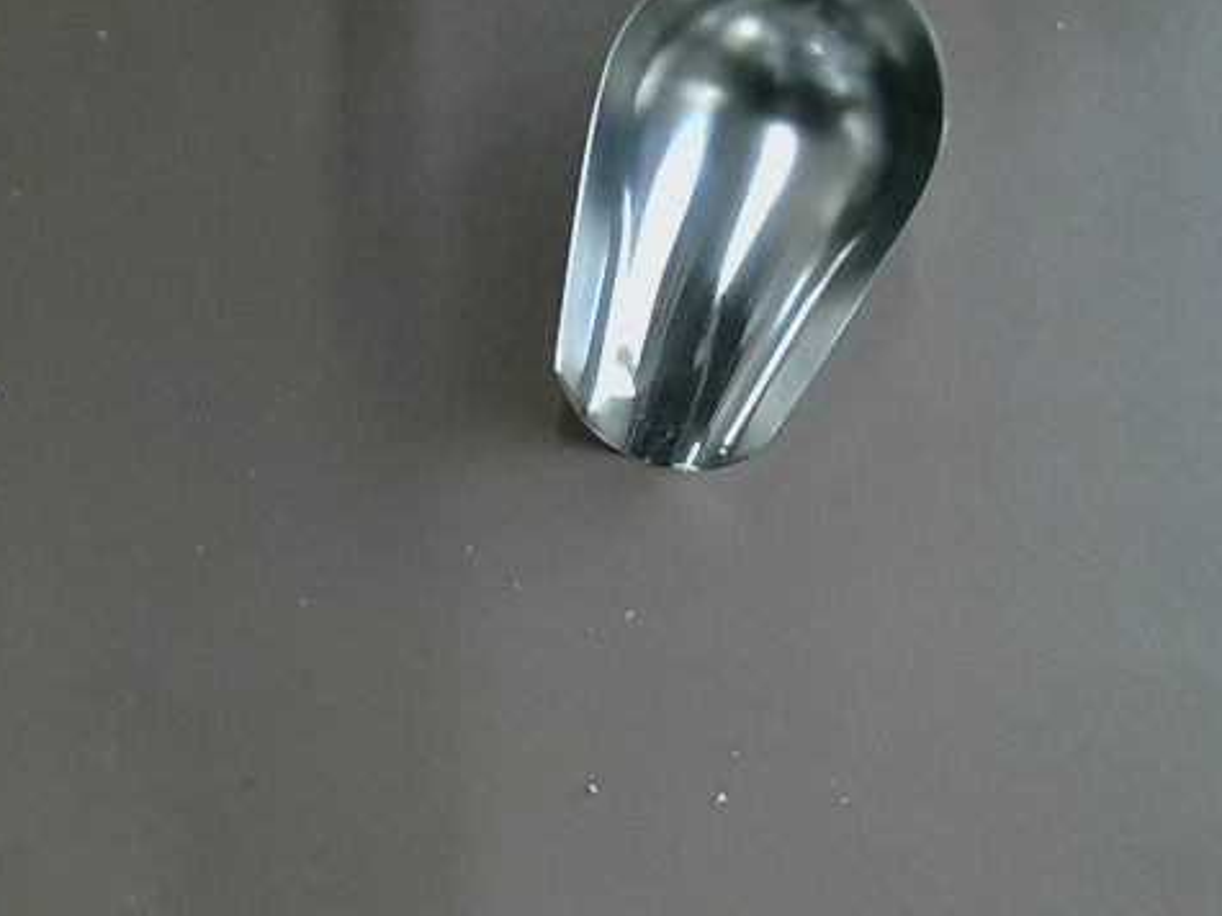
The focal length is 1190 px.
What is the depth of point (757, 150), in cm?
34.5
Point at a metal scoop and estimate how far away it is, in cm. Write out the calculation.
Position in the image: (770, 119)
Edge pixels: (582, 186), (886, 249)
Span in pixels = √((886 - 582)² + (249 - 186)²) = 310 px
True span ≈ 8.8 cm
Depth = focal length · true span / span in pixels = 1190 · 8.8 / 310 = 33.8 cm
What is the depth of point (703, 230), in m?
0.346
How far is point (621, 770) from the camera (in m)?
0.366
